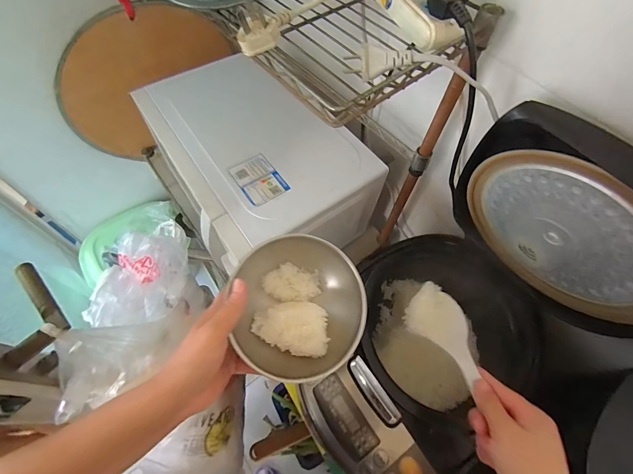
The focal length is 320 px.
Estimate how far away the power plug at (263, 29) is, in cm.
28.5
